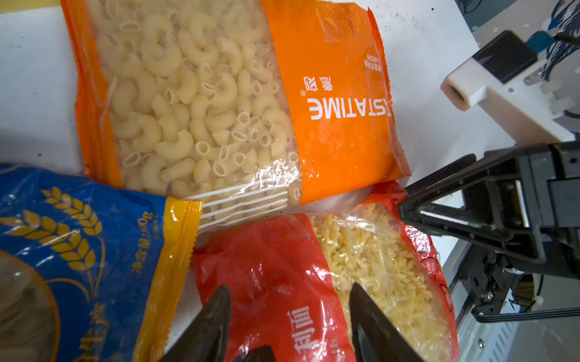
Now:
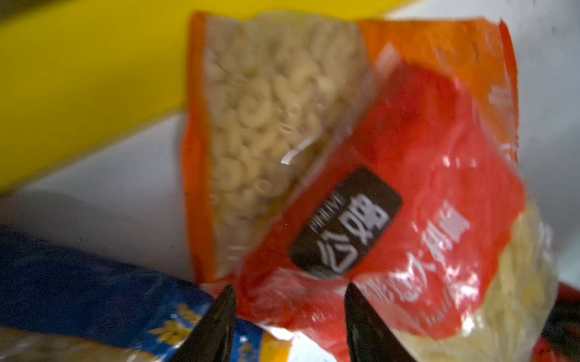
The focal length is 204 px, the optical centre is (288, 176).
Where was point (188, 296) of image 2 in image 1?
[66, 184]
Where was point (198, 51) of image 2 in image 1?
out of view
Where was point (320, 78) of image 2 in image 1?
out of view
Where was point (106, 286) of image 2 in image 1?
out of view
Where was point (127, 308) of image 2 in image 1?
out of view
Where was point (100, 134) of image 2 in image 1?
out of view
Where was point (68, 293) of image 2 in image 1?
out of view
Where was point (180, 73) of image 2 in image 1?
out of view
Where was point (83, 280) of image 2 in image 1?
out of view
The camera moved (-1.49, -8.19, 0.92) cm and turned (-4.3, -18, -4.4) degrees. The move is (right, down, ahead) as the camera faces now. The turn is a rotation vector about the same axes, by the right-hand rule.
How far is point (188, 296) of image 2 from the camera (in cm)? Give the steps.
In image 1: (66, 184)
Lens distortion: small, but non-square pixels can throw off triangulation
Depth ≈ 12.6 cm
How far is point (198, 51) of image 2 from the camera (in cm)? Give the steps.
In image 1: out of view, so can't triangulate
Depth ≈ 13.5 cm
